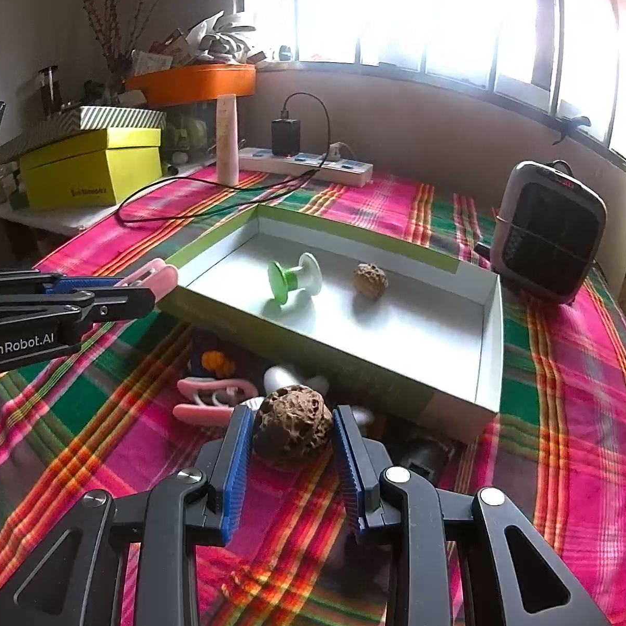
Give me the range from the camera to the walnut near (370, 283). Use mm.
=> 233 millimetres.
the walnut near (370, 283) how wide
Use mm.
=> 28 millimetres.
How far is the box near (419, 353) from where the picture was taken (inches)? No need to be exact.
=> 8 inches.
